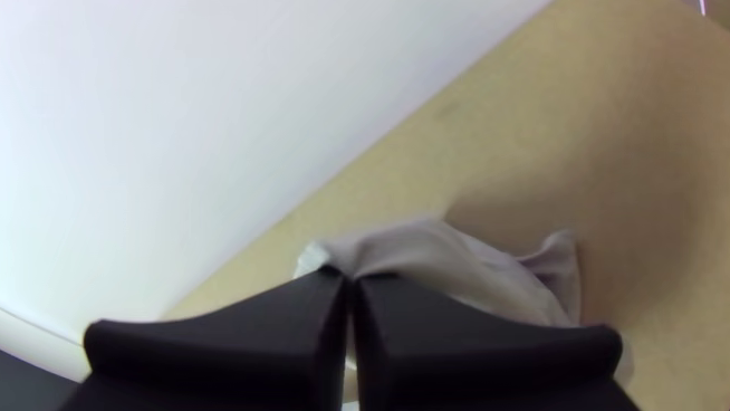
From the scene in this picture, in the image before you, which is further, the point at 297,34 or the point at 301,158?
the point at 301,158

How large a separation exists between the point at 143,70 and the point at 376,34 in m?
0.310

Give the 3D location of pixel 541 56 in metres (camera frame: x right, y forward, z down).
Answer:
(0.208, 0.388, -0.168)

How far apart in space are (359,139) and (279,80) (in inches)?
5.98

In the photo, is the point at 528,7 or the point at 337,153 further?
the point at 337,153

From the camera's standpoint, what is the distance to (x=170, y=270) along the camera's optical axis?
70.9cm

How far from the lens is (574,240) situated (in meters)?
0.289

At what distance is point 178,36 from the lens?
39.8 cm

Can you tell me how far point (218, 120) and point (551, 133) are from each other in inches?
16.55

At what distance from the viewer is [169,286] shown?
0.748m

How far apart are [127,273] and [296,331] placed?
820 mm

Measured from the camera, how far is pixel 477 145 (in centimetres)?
40.8

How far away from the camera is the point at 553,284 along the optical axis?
28.2 centimetres

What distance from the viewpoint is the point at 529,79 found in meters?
0.388

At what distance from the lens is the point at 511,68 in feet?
1.361

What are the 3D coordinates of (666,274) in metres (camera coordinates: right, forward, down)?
(0.227, 0.220, 0.058)

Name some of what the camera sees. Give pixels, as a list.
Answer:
- t-shirt (444, 250)

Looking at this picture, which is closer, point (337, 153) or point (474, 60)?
point (474, 60)
